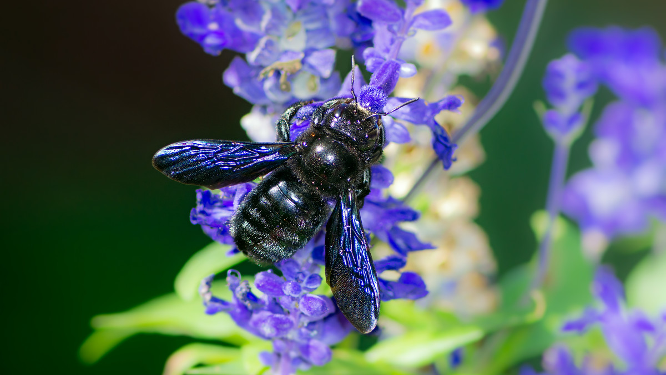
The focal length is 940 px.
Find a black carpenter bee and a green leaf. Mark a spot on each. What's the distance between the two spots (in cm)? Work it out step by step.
Black carpenter bee: at (300, 193), depth ≈ 10.8 cm
Green leaf: at (161, 323), depth ≈ 12.6 cm
Offset in the image plane ≈ 2.6 cm
Depth offset = 12.6 − 10.8 = 1.8 cm
Distance = √(offset in the image plane² + depth offset²) = √(2.6² + 1.8²) = 3.2 cm
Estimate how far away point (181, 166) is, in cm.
10.7
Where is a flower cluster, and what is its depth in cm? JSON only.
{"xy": [566, 96], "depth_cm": 13.4}
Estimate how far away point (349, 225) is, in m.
0.104
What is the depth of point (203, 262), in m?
0.118
